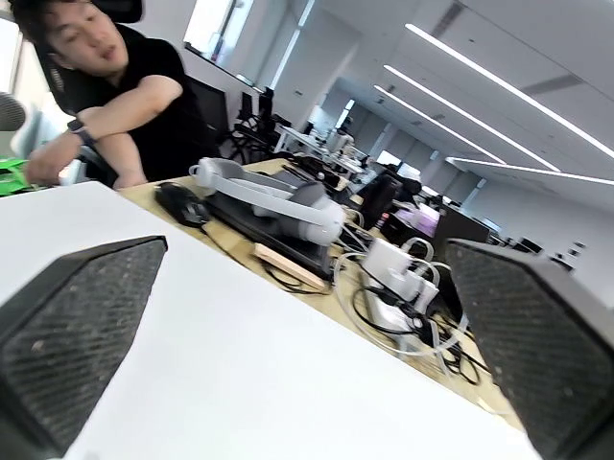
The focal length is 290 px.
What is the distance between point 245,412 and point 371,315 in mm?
323

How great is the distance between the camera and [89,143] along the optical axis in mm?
738

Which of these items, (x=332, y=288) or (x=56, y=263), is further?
(x=332, y=288)

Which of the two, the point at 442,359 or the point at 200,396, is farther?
the point at 442,359

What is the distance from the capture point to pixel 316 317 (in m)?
0.423

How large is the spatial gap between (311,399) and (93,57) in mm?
925

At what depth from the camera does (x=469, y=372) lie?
535mm

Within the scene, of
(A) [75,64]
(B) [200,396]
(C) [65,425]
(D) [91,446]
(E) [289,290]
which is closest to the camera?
(C) [65,425]

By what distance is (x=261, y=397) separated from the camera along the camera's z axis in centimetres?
26.7

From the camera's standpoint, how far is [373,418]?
313 millimetres

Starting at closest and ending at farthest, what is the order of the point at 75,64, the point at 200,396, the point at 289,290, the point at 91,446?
1. the point at 91,446
2. the point at 200,396
3. the point at 289,290
4. the point at 75,64

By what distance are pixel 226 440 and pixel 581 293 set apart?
245 millimetres

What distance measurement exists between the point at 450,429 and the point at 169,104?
989 mm

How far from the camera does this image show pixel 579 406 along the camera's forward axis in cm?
5.2

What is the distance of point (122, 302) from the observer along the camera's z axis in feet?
0.228

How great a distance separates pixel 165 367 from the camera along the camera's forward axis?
245 millimetres

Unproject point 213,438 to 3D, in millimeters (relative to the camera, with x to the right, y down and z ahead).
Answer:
(-69, 149, 217)

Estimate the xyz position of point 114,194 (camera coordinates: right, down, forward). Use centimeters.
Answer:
(-28.4, -6.6, 43.3)

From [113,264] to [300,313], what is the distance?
36.3 cm

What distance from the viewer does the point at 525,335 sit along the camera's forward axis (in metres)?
0.063

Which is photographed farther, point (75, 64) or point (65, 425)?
point (75, 64)

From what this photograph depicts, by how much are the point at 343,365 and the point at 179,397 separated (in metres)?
0.201

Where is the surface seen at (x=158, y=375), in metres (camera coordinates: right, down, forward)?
(-0.120, 0.111, 0.237)
